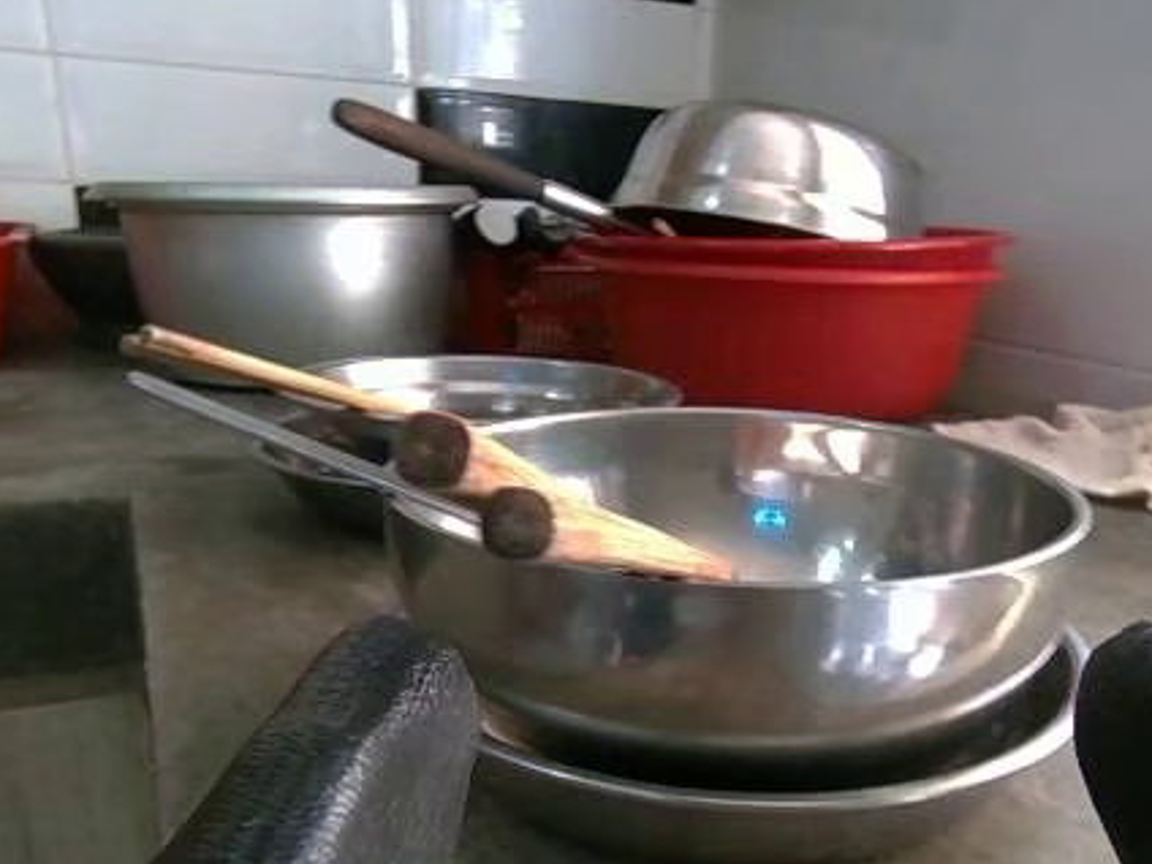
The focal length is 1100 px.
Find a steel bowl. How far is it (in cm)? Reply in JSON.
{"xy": [900, 555], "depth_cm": 27.3}
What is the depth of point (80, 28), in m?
0.88
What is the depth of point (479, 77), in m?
1.01
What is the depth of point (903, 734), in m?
0.20
